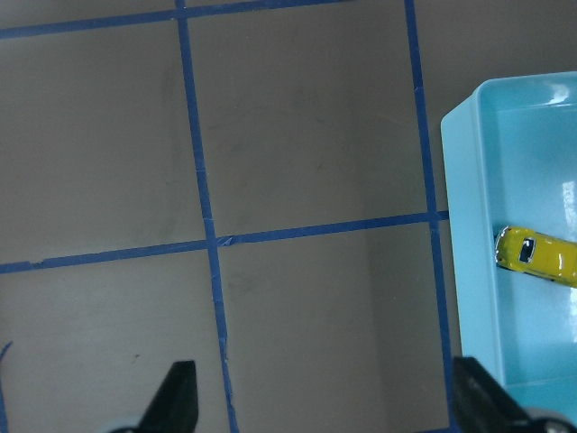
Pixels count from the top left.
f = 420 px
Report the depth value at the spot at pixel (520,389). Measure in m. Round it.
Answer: Somewhere near 0.45 m.
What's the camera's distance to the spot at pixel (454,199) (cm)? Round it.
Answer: About 41 cm.
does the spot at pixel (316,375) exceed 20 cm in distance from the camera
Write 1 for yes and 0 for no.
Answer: 1
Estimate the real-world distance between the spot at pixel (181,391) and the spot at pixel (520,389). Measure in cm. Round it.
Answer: They're about 45 cm apart.
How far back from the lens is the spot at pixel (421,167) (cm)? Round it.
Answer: Somewhere near 44 cm.
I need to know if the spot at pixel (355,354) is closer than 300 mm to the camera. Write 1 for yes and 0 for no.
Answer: 0
